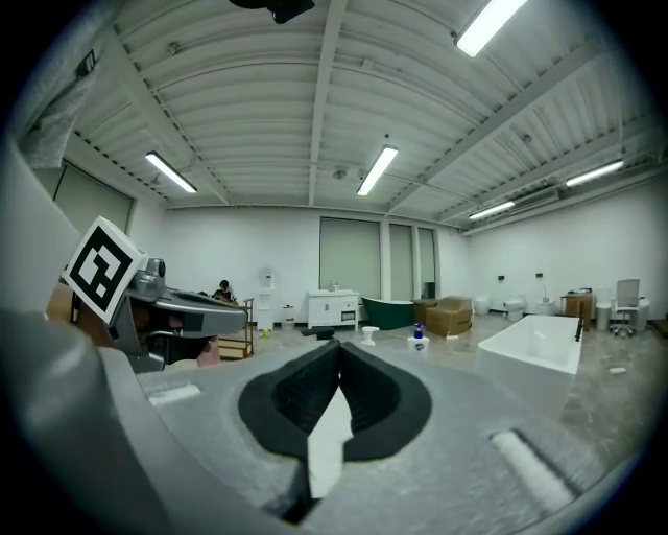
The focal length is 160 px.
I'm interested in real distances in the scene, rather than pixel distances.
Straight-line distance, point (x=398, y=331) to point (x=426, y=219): 2.99 meters.
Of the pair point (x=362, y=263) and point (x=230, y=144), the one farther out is point (x=362, y=263).
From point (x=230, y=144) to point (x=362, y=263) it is 3.44 meters.
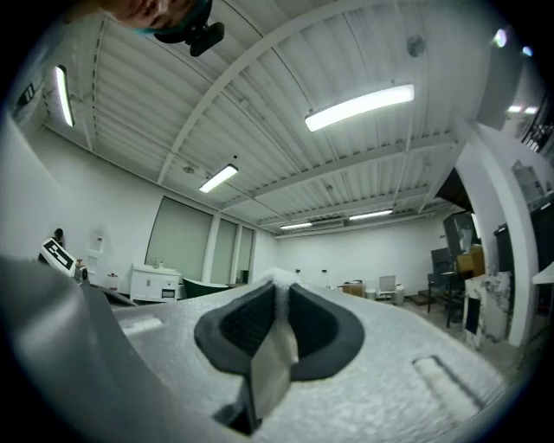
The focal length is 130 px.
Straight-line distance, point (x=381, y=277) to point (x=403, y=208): 2.32 meters.
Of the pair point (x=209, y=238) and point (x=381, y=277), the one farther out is point (x=209, y=238).
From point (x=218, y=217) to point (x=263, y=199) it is 1.62 meters.
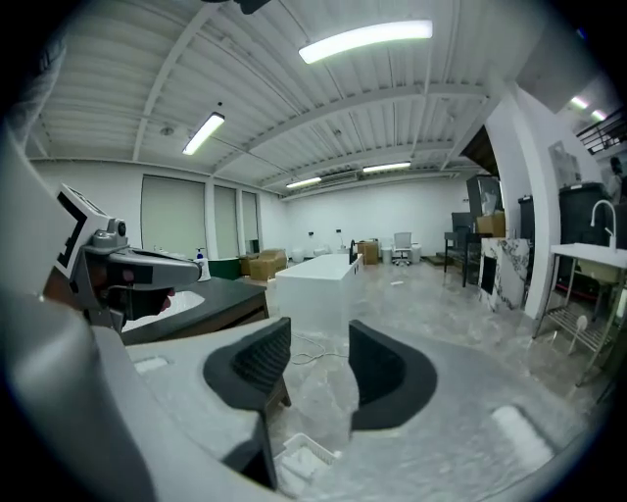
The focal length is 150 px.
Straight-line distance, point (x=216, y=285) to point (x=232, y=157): 3.27 meters.
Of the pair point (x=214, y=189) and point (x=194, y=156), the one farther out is point (x=214, y=189).
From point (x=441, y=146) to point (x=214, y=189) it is 5.68 meters.
